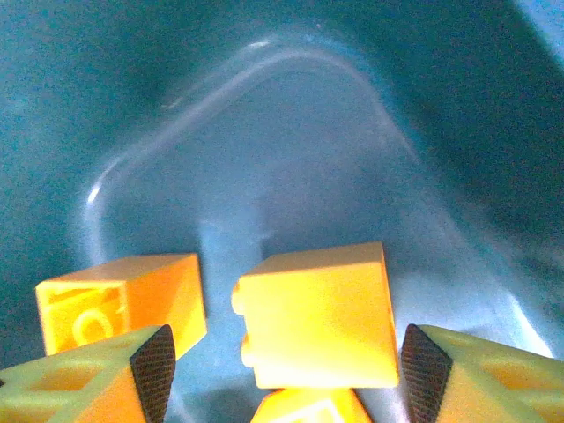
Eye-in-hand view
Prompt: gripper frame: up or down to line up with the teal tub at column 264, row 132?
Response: up

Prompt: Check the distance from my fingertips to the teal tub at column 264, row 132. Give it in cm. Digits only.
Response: 7.0

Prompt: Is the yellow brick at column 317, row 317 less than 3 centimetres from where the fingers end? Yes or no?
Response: Yes.

